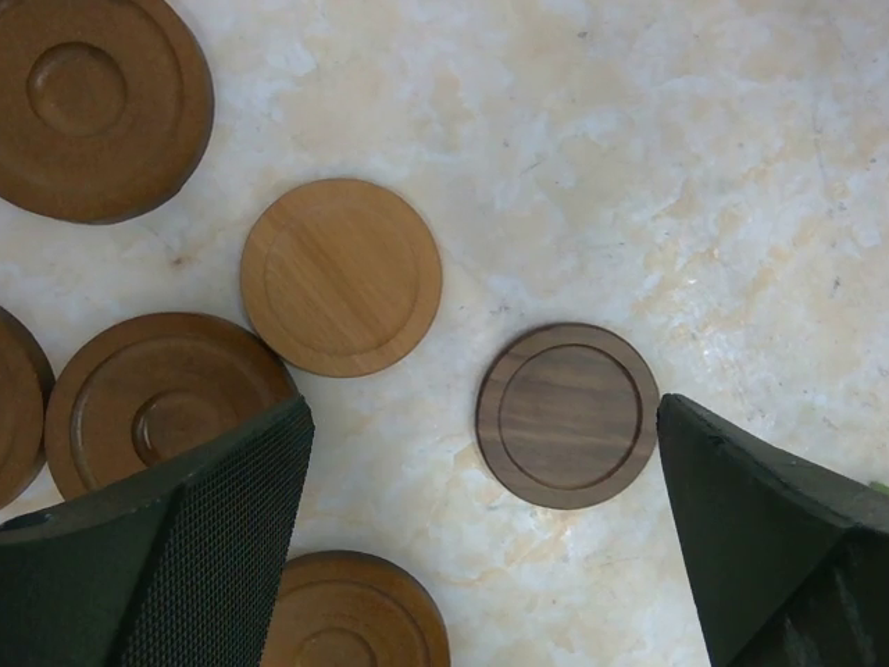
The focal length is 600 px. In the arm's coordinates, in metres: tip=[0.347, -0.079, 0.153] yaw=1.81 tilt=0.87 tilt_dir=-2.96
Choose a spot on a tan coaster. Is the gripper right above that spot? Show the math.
Tan coaster: at (70, 79)
Where the gripper would land: (463, 374)
Gap right in the image: about -0.171 m
Gap up in the image: about 0.127 m
Image right, in the arm's axes = (cos(yaw), sin(yaw)) = (cos(1.81), sin(1.81)) = (-0.237, 0.972)
Image up, in the arm's axes = (-sin(yaw), cos(yaw)) = (-0.972, -0.237)
Move = gap right * image right + gap up * image up = -0.171 * (-0.237, 0.972) + 0.127 * (-0.972, -0.237) = (-0.083, -0.196) m
Target = tip + move = (0.347, -0.079) + (-0.083, -0.196) = (0.264, -0.275) m
Distance to move = sqrt((-0.083)^2 + (-0.196)^2) = 0.213 m
Lined up (within 0.02 m)? 0.213 >= 0.02, so no
